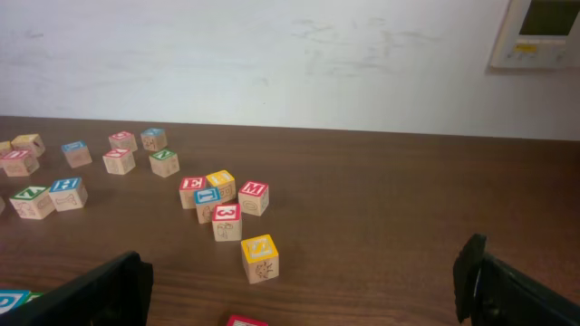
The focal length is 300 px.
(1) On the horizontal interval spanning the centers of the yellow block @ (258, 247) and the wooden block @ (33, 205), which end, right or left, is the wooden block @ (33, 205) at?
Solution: left
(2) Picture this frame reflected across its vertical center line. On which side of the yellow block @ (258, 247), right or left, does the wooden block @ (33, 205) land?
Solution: right
